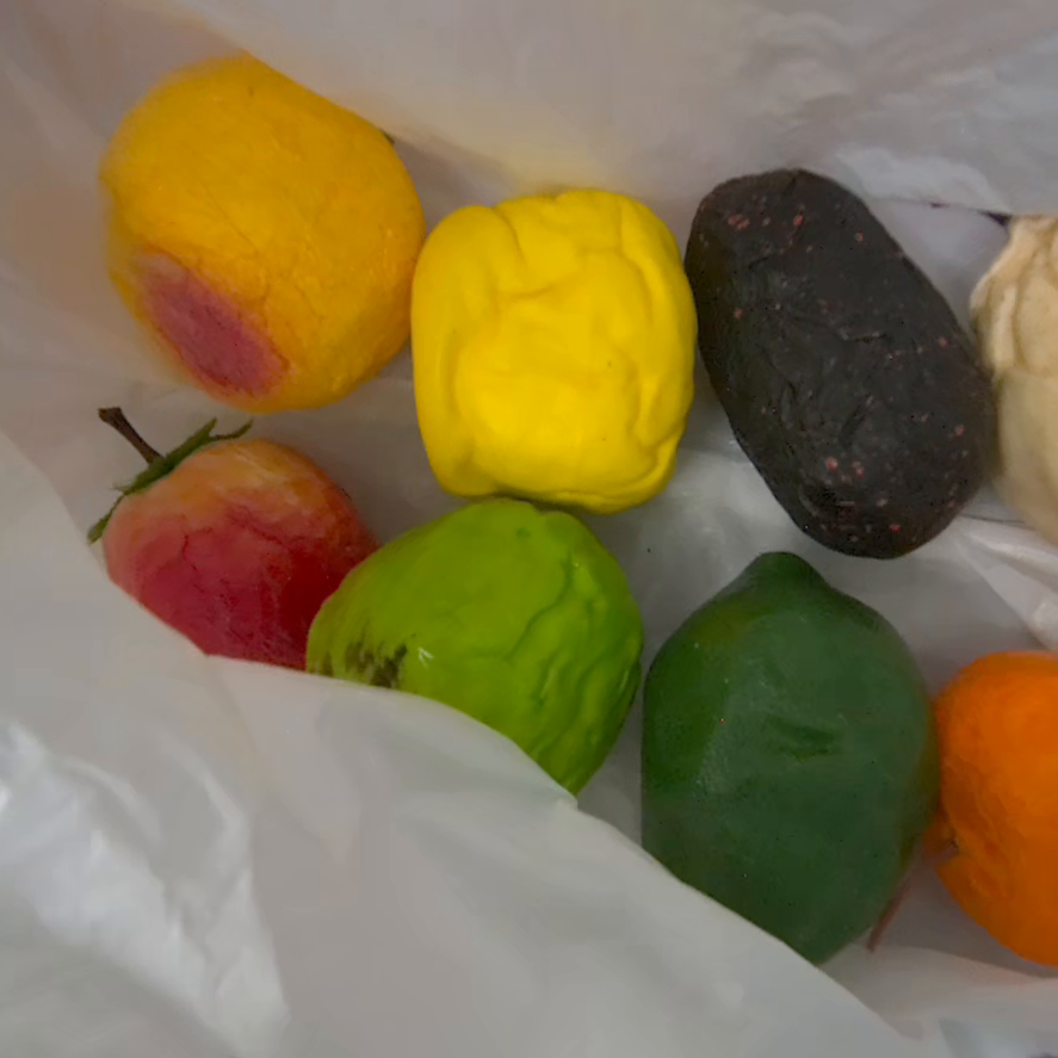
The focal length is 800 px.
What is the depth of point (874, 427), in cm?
17.1
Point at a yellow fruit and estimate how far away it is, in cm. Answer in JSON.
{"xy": [261, 198], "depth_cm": 16.1}
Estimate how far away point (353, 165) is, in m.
0.170
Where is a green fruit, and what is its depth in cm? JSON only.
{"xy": [786, 740], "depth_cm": 16.1}
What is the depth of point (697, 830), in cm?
16.7
